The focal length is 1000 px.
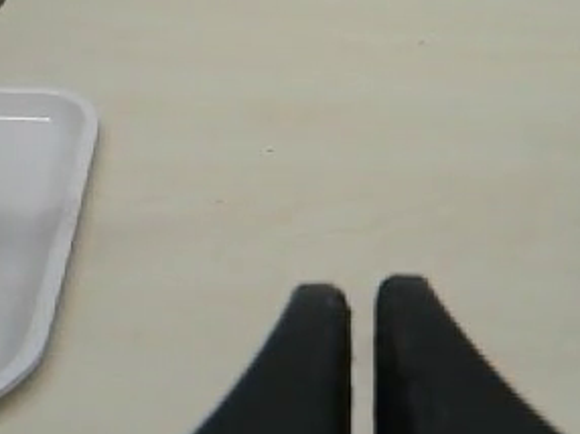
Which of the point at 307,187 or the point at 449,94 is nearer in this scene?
the point at 307,187

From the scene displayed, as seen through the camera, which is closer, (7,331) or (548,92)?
(7,331)

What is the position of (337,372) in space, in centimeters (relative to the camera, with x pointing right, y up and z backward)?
(0.4, -1.4, -9.5)

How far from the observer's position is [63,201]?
42.5cm

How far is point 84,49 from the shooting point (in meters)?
0.527

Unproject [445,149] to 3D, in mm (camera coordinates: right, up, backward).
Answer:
(73, 32, -470)

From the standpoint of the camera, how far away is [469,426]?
3.28 inches

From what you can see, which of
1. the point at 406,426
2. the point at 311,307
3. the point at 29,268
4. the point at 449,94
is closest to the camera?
the point at 406,426

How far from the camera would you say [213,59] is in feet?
1.723

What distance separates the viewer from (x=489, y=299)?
39.3 centimetres

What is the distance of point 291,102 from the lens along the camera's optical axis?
49.7 centimetres

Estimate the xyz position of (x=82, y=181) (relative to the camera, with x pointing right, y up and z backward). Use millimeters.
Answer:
(-90, 16, -436)

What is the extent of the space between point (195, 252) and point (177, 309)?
32 mm

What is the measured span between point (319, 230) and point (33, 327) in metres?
0.122

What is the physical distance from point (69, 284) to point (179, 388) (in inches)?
2.70

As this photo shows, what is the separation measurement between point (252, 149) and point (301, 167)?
0.026 metres

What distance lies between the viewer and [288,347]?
0.100 meters

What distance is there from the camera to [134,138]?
467 mm

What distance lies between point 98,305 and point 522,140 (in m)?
0.218

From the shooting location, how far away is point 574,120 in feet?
1.623

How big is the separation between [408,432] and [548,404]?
28.3 cm

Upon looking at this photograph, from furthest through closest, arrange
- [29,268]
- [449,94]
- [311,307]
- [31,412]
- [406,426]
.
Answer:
[449,94] → [29,268] → [31,412] → [311,307] → [406,426]

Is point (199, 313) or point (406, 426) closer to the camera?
point (406, 426)
